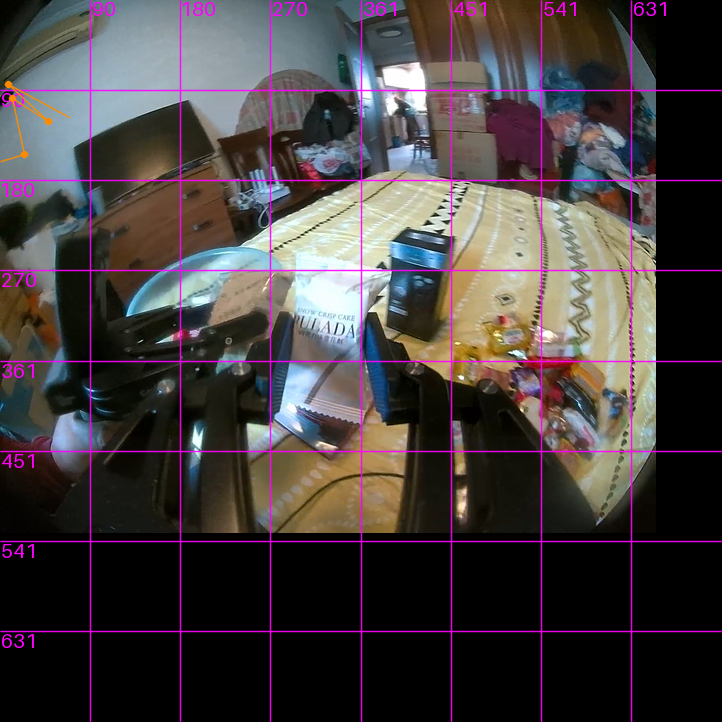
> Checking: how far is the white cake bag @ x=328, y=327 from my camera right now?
0.11 m.
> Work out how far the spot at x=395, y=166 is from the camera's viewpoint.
3.57 m.
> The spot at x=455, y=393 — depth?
0.07 m.
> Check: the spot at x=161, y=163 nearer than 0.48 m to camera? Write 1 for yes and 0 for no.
0
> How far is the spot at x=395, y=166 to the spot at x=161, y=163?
3.27 m.
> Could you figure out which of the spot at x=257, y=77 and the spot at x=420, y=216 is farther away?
The spot at x=257, y=77.
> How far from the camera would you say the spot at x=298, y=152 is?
1.96 m.
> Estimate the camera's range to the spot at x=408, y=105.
4.00 m.
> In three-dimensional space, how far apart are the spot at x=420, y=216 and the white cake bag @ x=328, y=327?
0.82 m.
